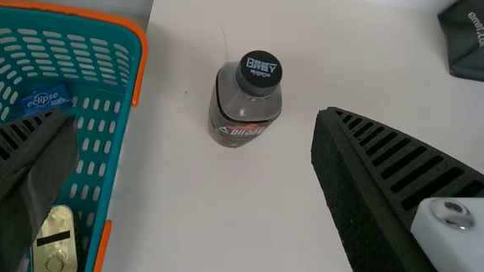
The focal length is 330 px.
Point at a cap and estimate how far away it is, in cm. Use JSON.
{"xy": [259, 73], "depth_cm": 28.6}
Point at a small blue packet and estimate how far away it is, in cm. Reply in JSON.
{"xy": [54, 97], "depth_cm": 54.2}
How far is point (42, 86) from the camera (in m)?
0.563
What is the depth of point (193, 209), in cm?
38.8
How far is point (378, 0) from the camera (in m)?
0.560
